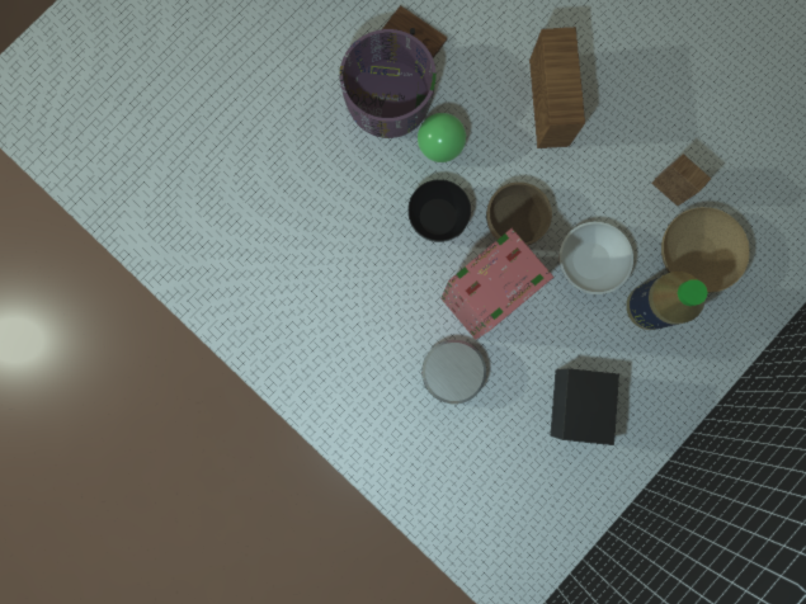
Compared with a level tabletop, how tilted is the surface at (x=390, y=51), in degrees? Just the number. 85
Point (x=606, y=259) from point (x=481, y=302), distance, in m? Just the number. 0.266
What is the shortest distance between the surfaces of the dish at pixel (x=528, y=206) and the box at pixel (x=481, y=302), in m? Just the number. 0.016
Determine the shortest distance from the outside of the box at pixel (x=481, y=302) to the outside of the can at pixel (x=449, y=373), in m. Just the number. 0.012
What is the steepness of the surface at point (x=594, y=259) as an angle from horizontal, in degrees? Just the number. 0
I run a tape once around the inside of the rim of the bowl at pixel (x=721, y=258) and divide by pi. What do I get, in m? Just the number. 0.114
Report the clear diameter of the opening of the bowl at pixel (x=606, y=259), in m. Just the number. 0.094
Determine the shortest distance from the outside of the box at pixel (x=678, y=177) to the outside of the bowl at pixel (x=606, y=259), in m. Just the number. 0.092
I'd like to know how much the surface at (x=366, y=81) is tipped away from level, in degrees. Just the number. 0
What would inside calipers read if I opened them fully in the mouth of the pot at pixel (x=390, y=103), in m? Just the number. 0.119
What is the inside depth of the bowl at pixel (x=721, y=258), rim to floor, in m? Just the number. 0.031
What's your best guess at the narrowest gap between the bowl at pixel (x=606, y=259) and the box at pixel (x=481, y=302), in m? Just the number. 0.051
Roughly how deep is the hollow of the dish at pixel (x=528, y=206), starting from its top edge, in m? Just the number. 0.032
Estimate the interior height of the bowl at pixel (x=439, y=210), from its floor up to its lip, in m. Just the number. 0.037
